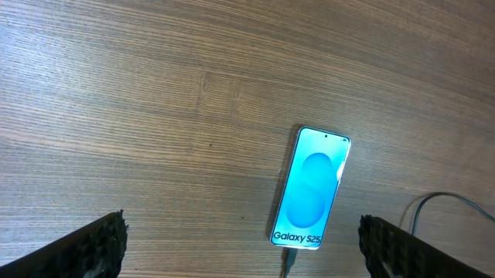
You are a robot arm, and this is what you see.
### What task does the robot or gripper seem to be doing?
It seems to be reaching toward the object on the table, perhaps to pick it up.

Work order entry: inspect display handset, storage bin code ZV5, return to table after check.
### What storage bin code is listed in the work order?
ZV5

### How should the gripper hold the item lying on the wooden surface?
Gently, by its long side edges

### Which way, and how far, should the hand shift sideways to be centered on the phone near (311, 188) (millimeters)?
76 to the right

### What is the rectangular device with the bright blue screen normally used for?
Calls, messages and apps

